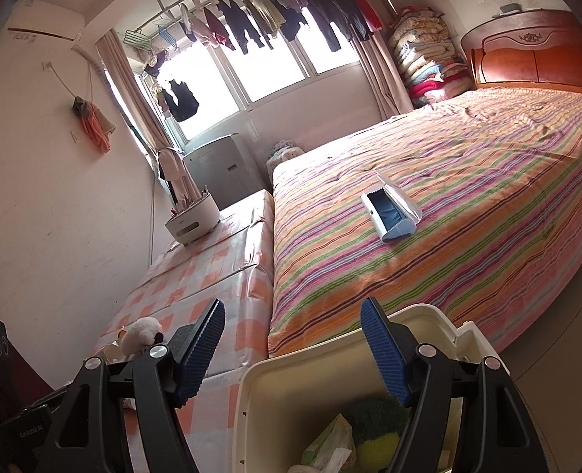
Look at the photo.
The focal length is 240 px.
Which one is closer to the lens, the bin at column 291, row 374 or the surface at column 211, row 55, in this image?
the bin at column 291, row 374

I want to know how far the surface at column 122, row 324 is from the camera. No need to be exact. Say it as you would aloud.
fifty-three centimetres

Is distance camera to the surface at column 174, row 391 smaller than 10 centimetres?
yes

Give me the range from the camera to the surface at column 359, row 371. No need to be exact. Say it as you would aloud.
twenty-two centimetres

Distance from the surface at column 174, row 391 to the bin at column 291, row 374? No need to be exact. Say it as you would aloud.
twenty centimetres

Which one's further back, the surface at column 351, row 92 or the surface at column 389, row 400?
the surface at column 351, row 92

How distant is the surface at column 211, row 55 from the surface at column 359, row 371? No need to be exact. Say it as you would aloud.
three hundred nine centimetres

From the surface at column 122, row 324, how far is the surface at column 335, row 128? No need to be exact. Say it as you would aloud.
two hundred sixty-six centimetres

